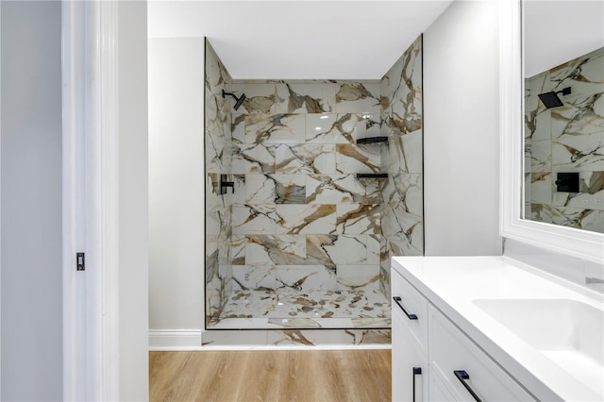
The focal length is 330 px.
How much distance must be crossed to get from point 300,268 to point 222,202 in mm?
1243

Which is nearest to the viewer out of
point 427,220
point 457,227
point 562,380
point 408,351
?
point 562,380

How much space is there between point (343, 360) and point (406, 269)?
1440 mm

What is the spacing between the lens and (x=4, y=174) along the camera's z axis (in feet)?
3.58

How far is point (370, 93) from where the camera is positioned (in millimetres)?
3848

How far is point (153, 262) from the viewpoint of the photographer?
107 inches

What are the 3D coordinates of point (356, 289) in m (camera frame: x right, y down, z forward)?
(0.63, 1.03, 3.87)

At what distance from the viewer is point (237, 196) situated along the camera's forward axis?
3.86 meters

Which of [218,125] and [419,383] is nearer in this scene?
[419,383]

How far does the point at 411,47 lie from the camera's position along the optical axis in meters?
2.78

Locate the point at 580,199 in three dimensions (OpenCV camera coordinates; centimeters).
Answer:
(98, 0, 116)

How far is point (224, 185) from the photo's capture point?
3.31 metres

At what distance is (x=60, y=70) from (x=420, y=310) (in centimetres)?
149

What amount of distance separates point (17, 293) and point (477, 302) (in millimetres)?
1500

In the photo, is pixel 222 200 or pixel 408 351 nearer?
pixel 408 351

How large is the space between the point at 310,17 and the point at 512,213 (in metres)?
1.83

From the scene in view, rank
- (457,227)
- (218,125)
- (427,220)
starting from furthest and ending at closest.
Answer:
(218,125)
(427,220)
(457,227)

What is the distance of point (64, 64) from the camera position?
1056mm

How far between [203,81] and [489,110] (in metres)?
2.09

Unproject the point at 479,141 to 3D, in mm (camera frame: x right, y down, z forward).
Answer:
(970, -327, 1807)

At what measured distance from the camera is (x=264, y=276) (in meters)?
3.88

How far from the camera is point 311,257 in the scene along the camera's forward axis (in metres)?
3.89

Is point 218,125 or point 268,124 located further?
point 268,124
